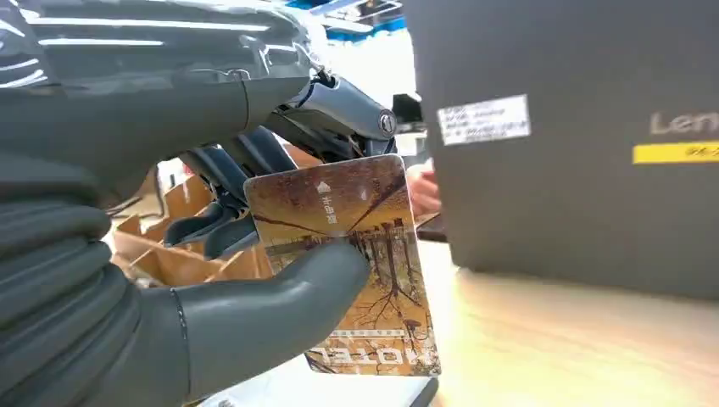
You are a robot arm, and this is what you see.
Q1. What is the distance between the camera and point x=162, y=221, in inches?
A1. Its depth is about 13.8 inches.

